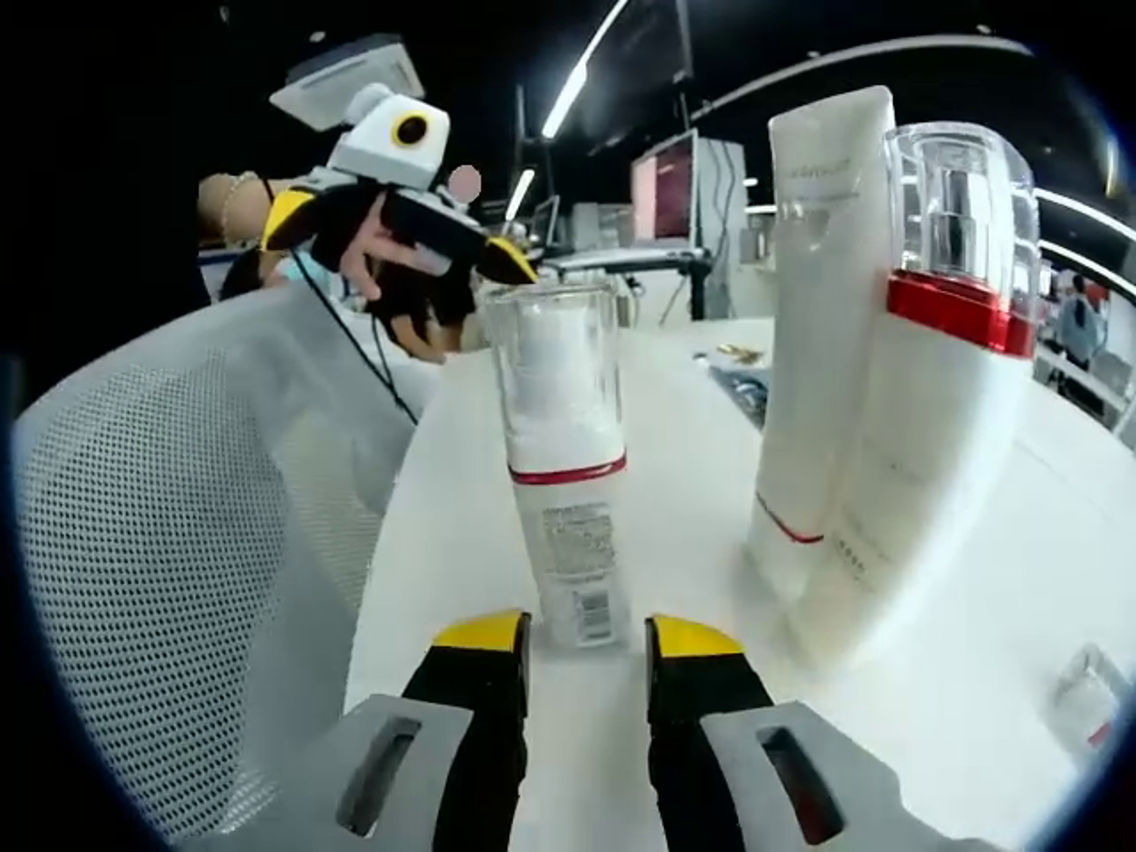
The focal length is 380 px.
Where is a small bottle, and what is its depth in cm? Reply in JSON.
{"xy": [558, 412], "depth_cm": 8.7}
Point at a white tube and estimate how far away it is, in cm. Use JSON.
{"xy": [829, 169], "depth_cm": 7.2}
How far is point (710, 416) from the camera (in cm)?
29.5
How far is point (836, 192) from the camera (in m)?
0.074
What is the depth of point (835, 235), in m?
0.080
